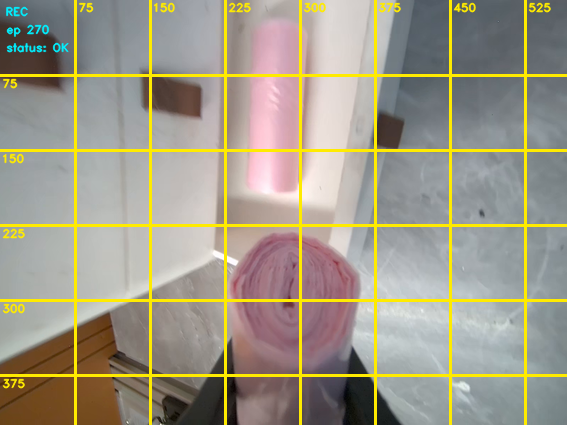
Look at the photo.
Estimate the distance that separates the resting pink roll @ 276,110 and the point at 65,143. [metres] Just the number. 0.137
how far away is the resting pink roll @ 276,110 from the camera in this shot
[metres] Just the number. 0.197
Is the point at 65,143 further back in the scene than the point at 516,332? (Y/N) N
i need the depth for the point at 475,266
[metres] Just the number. 0.187
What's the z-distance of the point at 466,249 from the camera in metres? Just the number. 0.189
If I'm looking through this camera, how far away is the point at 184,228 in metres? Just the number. 0.191
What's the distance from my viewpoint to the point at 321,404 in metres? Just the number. 0.065
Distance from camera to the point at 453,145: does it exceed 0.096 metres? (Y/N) Y
